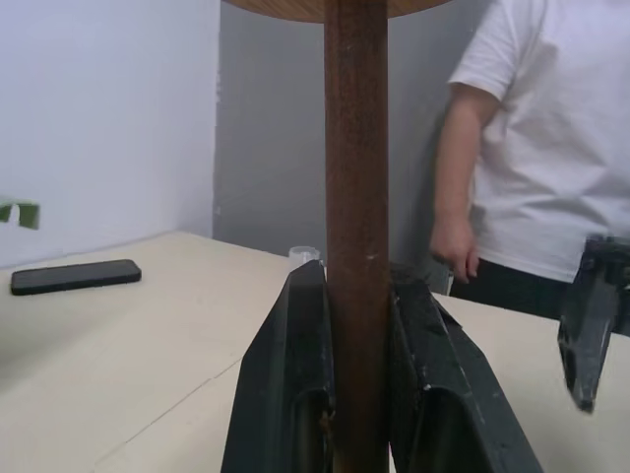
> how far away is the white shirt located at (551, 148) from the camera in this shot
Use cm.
68.0cm
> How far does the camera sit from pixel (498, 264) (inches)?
29.3in
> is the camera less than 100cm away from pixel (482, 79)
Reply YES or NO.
YES
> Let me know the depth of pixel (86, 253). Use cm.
62.4cm
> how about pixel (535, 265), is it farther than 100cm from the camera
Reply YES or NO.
NO
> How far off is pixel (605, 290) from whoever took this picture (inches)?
6.6in
